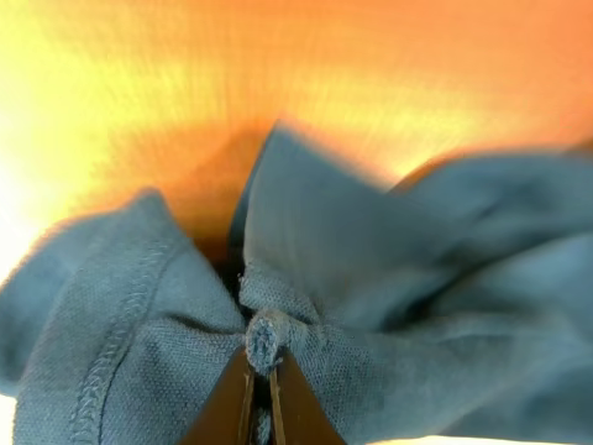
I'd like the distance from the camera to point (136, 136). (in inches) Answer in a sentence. Point (136, 136) is at a depth of 9.2 inches.
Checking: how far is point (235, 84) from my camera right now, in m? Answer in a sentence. Measured from the camera, point (235, 84) is 0.255 metres away.
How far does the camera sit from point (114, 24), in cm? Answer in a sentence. Point (114, 24) has a depth from the camera of 22.9 centimetres.
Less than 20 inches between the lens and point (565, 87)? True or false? True
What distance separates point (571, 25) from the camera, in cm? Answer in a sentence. In camera coordinates, point (571, 25) has a depth of 36.2 centimetres.
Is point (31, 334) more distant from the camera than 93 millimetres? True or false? True
